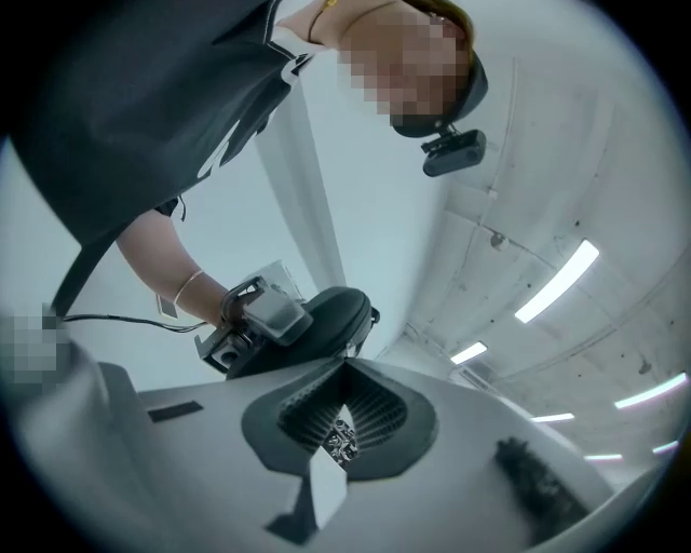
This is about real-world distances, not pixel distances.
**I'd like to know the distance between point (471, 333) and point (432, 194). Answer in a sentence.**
They're about 3.05 m apart.

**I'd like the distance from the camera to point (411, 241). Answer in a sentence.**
That's 1.57 m.

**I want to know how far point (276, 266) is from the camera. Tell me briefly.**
About 0.18 m from the camera.

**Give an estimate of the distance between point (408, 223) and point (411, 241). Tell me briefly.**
~0.30 m

